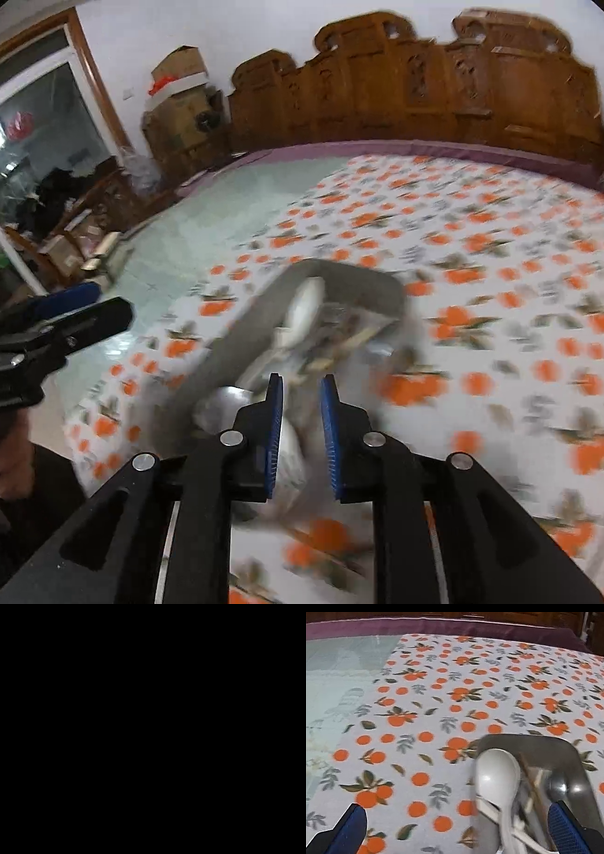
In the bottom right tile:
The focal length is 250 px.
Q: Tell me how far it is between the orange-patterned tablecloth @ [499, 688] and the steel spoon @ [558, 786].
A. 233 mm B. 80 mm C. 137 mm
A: A
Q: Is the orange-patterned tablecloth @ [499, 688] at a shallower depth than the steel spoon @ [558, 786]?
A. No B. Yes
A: A
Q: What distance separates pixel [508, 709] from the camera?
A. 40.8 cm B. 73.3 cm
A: A
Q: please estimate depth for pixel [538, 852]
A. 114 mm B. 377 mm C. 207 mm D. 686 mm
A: C
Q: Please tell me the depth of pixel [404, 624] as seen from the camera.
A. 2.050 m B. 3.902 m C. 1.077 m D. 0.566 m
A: C
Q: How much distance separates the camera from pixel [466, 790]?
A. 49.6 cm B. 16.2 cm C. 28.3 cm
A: C
